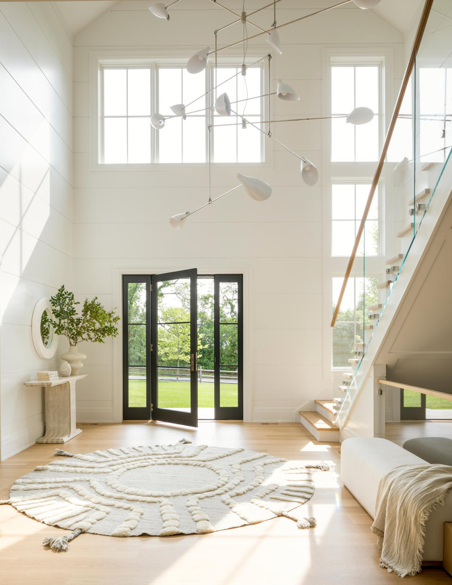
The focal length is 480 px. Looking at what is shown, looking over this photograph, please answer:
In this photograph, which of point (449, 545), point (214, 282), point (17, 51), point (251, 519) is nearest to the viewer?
point (449, 545)

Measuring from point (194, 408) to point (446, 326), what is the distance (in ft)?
11.3

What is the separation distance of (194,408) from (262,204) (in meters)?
3.01

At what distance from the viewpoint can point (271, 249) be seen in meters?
6.85

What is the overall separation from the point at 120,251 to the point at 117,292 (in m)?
0.59

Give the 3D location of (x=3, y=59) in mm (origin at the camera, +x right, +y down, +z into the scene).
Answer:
(-2211, -2314, 4738)

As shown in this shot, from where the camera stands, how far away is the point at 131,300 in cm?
689

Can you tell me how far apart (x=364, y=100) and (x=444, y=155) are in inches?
174

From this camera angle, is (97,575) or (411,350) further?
(411,350)

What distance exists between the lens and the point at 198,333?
40.6 feet

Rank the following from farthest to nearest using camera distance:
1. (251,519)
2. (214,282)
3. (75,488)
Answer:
(214,282), (75,488), (251,519)

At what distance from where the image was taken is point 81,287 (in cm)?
689

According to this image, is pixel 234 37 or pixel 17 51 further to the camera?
pixel 234 37

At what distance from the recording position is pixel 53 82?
20.2ft

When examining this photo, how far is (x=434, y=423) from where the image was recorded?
11.6 ft

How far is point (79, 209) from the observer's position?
6922mm

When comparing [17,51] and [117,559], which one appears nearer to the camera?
[117,559]

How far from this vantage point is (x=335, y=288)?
270 inches

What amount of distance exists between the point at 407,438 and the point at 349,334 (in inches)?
53.5

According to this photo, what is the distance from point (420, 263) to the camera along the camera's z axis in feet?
11.2

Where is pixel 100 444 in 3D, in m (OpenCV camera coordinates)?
(-1.40, 1.70, 5.33)

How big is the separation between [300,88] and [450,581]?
6.30 metres

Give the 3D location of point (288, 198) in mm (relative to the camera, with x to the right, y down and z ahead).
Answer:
(899, -1360, 6871)
